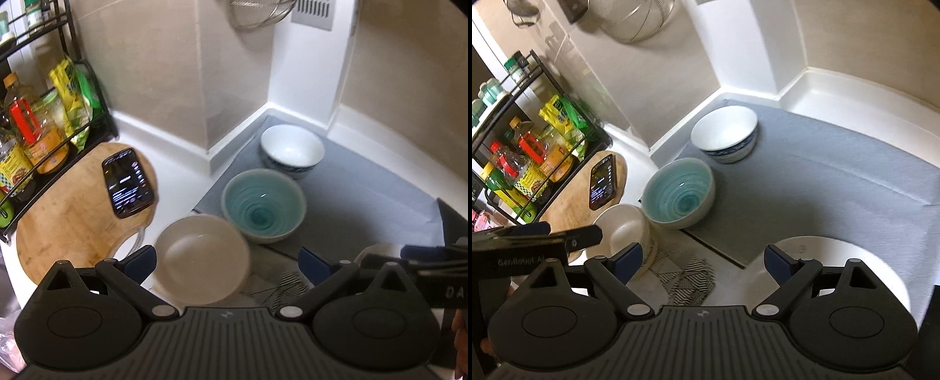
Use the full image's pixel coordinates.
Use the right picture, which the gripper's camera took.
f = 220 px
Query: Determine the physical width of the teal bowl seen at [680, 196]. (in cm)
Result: 12.0
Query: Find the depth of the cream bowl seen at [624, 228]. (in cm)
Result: 37.9
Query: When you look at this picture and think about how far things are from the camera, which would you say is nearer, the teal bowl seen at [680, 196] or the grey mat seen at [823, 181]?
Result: grey mat
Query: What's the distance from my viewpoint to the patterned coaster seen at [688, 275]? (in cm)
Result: 29.4
